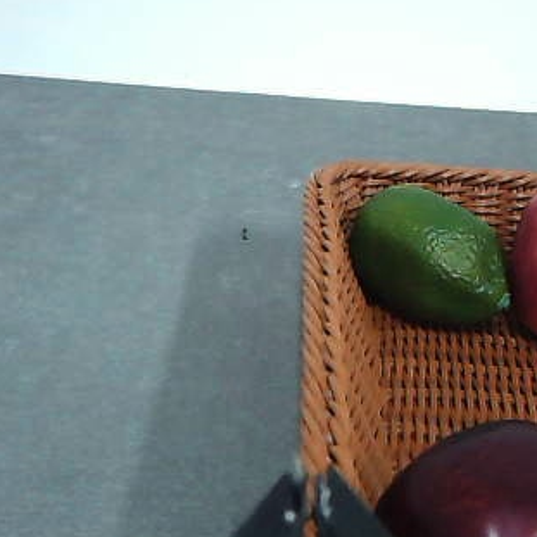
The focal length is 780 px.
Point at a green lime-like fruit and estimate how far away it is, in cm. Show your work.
Location: (427, 256)
Opposite edges: (355, 222), (509, 300)
Span in pixels = √((509 - 355)² + (300 - 222)²) = 173 px
Real span ≈ 8.1 cm
Distance = focal length × real span / span in pixels = 780 × 8.1 / 173 = 36.5 cm
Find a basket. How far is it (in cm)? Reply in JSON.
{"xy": [392, 384], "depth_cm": 33.5}
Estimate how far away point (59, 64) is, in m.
0.693
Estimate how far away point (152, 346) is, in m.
0.366
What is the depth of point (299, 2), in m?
0.666
